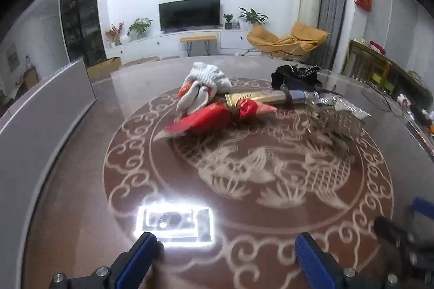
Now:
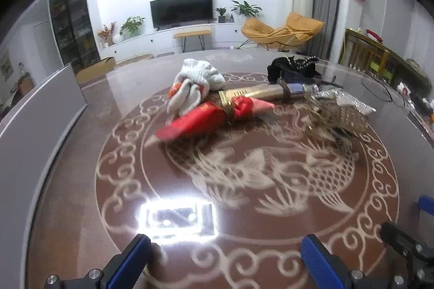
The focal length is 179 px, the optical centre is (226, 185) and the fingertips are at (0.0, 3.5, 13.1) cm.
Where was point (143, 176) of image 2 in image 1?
[151, 167]
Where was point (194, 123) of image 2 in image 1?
[202, 121]
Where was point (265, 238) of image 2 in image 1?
[265, 227]
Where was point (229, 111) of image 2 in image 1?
[235, 112]
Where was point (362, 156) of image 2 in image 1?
[358, 159]
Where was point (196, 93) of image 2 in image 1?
[204, 94]
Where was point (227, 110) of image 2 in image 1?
[233, 111]
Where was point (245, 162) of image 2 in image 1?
[248, 158]
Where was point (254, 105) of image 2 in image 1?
[258, 108]
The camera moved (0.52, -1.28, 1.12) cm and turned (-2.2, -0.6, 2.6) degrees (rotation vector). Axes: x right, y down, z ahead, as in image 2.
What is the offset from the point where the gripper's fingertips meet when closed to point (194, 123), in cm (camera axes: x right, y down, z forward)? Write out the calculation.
In image 1: (202, 121)
Lens distortion: small
With the camera's turn undone = (202, 121) rotated by (2.2, 0.6, -2.6) degrees = (200, 114)
Shift in y = 114 - 123 = -9 px, too small to triangulate
Depth by eye ≈ 16.9 cm
Right of the camera ≈ -3.1 cm
Down from the camera ≈ -6.2 cm
Offset = (right, down, depth) - fingertips = (-3.1, -6.2, 16.9) - (0.0, 3.5, 13.1) = (-3.1, -9.7, 3.8) cm
If I closed now, would that point be between the fingertips? no
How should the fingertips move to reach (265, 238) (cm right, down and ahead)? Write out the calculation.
In image 1: (265, 227)
Lens distortion: small
With the camera's turn undone = (265, 227) rotated by (2.2, 0.6, -2.6) degrees = (268, 218)
Shift in y = 218 - 238 = -20 px
Pixels from centre = 218 - 185 = 33 px
Depth = (focal length · move down - pixels from centre · move ahead) / shift = (179 · (-1.28) - 33 · 1.12) / (-20) = (-229.12 - 36.96) / (-20) = -266.08 / (-20) = 13.3 cm
Right of the camera ≈ 3.1 cm
Down from the camera ≈ 4.1 cm
Offset = (right, down, depth) - fingertips = (3.1, 4.1, 13.3) - (0.0, 3.5, 13.1) = (3.1, 0.6, 0.2) cm
If I closed now, would that point be between the fingertips? maybe
